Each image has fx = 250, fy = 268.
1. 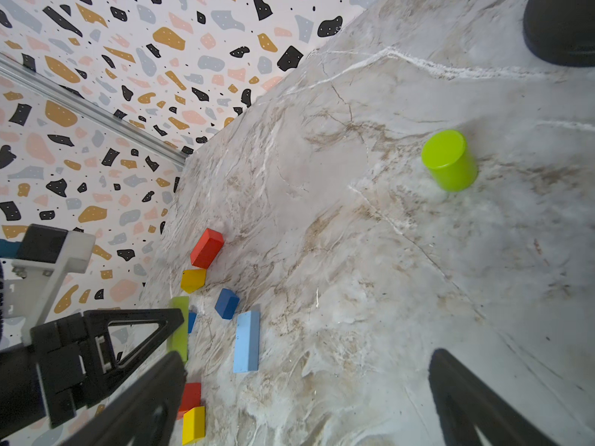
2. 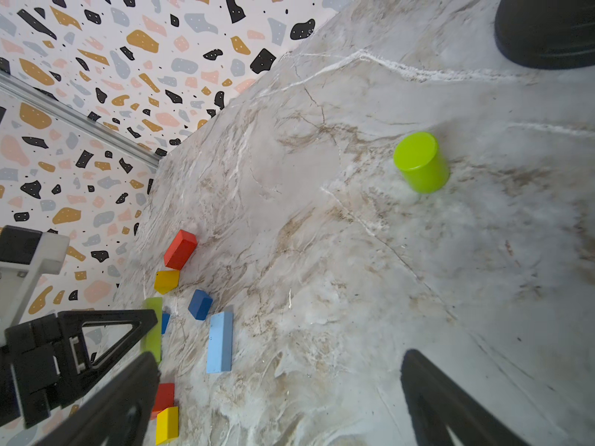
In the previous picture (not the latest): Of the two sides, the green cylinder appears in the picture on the right.
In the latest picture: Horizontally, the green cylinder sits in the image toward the right.
